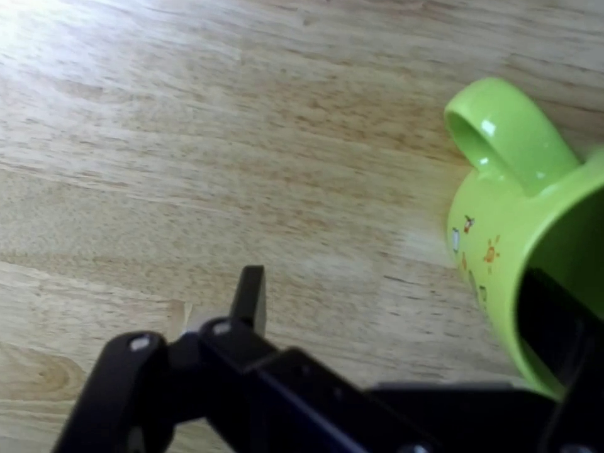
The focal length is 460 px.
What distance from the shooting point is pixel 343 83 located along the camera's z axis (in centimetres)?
21.2

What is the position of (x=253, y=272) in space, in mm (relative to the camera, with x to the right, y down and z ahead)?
(-16, 15, 149)

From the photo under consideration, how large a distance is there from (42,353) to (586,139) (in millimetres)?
306

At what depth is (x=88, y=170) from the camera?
23.5 centimetres

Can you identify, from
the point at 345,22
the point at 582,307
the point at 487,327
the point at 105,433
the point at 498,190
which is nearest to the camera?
the point at 105,433

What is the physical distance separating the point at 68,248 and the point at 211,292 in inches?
3.17

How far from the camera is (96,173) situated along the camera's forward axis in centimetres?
23.5

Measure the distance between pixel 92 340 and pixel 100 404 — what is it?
0.632 ft

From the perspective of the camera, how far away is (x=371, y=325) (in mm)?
242

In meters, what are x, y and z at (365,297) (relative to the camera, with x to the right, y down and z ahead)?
(0.033, 0.037, 0.238)

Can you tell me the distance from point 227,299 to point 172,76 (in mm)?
115

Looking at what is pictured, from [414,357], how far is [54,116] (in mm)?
221

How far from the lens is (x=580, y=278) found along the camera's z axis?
8.43 inches

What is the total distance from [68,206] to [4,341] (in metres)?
0.10

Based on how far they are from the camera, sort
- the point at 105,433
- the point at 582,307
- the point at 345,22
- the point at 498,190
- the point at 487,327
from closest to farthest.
the point at 105,433 → the point at 582,307 → the point at 498,190 → the point at 345,22 → the point at 487,327

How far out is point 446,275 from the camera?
231mm

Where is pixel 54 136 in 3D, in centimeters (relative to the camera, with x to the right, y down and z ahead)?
(-12.4, -4.5, 23.2)

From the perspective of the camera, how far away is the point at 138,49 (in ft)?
0.71

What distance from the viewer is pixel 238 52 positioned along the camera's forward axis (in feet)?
0.70

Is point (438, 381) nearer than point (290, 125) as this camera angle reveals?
No

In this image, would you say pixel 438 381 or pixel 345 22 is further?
pixel 438 381

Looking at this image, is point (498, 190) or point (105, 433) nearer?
point (105, 433)

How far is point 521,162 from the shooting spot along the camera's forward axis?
142 millimetres
